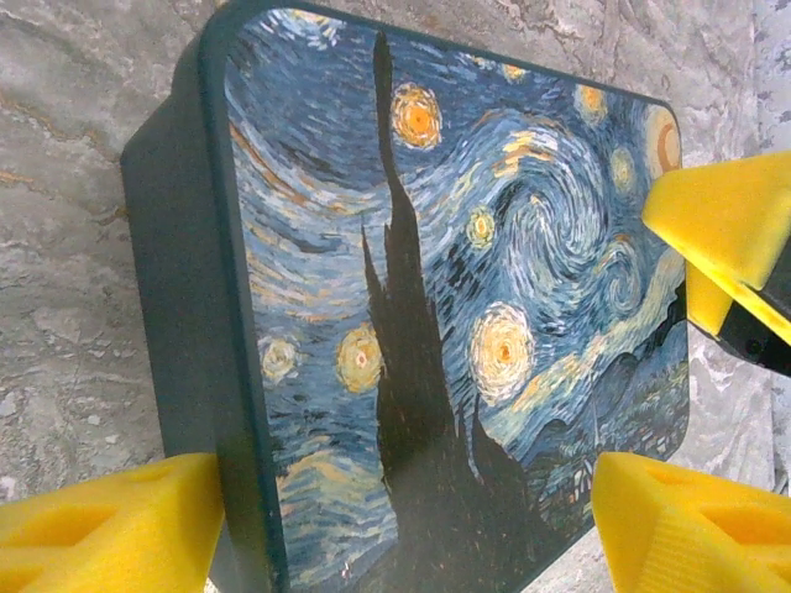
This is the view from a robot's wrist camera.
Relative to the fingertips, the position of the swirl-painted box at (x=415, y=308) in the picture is higher.
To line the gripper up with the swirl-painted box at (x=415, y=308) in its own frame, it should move 0.2 cm to the right and 2.7 cm up.
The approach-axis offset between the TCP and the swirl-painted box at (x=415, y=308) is 1.8 cm.
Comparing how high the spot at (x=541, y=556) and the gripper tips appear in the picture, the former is lower.
